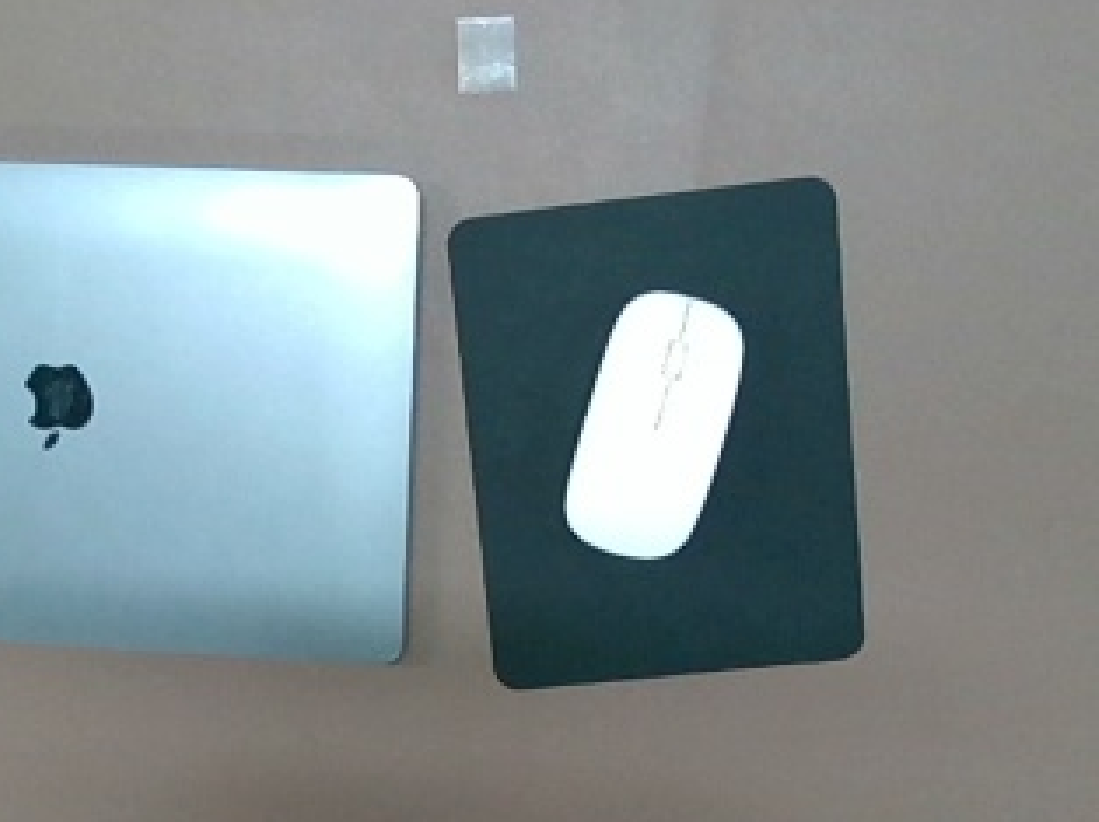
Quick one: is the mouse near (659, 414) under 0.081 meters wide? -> yes
